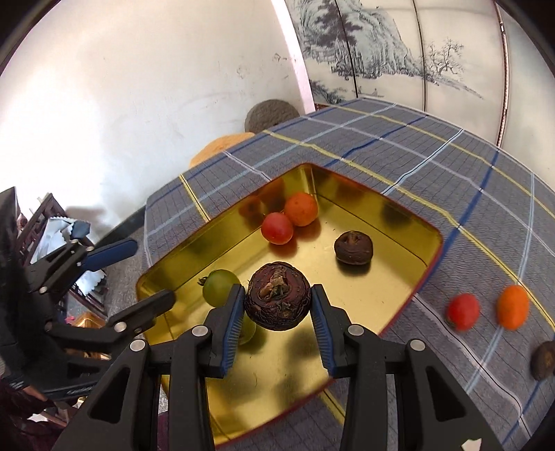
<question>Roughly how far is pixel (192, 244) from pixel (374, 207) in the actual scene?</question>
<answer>About 184 millimetres, straight-line.</answer>
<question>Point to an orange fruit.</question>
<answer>(301, 209)</answer>
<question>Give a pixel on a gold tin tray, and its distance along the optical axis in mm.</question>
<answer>(392, 288), 164 millimetres</answer>
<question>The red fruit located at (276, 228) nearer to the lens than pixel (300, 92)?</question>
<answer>yes</answer>
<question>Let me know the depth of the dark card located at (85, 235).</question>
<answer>I can't tell, because I don't see any dark card.</answer>
